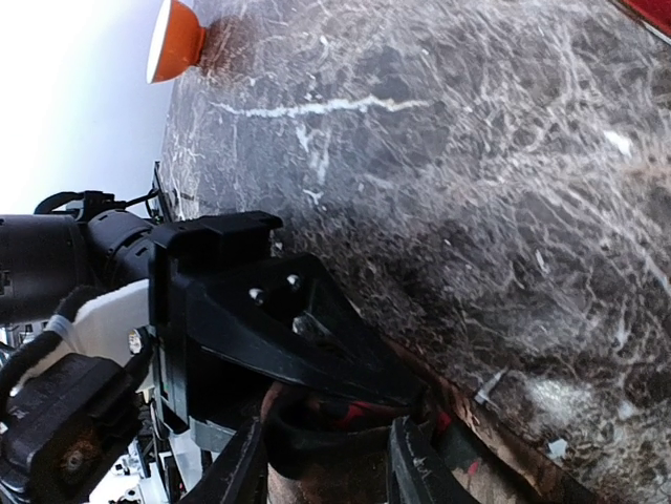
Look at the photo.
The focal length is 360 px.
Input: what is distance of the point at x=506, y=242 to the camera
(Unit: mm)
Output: around 100 mm
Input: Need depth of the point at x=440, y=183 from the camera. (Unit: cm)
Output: around 12.0 cm
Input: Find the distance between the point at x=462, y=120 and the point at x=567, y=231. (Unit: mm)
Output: around 51 mm
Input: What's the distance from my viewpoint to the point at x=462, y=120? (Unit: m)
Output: around 0.110 m
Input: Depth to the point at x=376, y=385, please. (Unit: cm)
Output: around 10.6 cm
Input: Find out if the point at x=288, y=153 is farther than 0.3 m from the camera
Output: no
